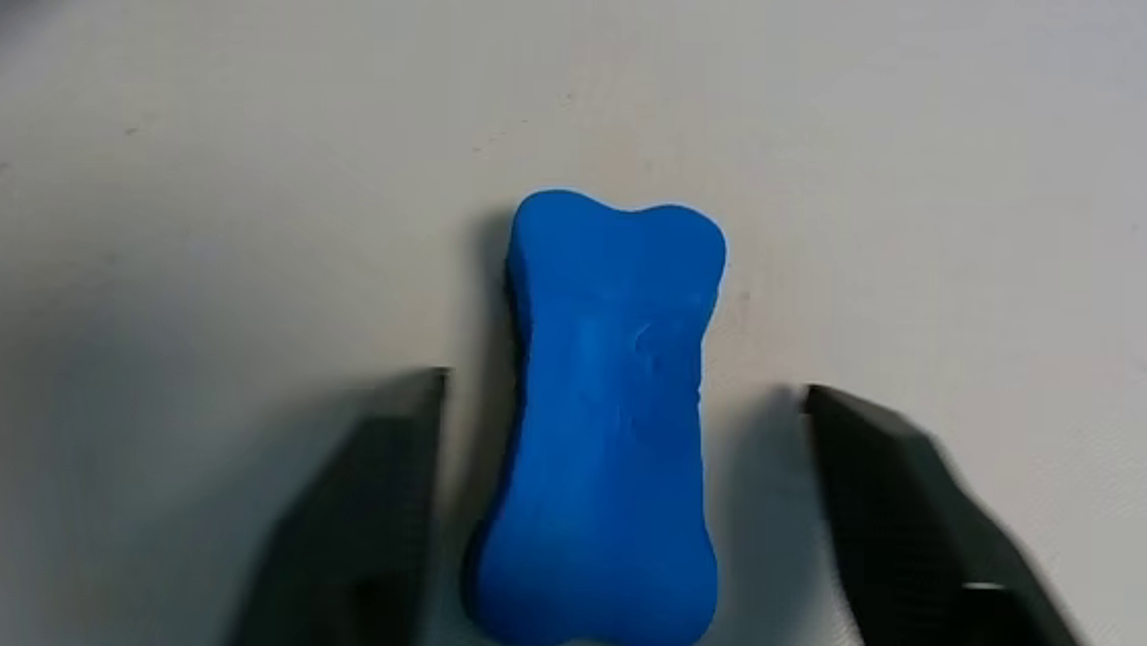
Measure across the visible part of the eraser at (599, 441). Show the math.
True size: about 7.0 cm
Edges: (586, 641), (615, 208)
Apparent size = sqrt((615 - 586)^2 + (641 - 208)^2) = 434 px
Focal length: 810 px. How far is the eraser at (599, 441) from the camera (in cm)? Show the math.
Distance = focal length * true size / apparent size = 810 * 7.0 / 434 = 13.1 cm
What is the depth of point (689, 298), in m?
0.132
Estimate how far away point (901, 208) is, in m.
0.157
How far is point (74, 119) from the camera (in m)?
0.140
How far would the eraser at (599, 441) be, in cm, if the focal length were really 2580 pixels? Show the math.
Distance = focal length * true size / apparent size = 2580 * 7.0 / 434 = 41.6 cm
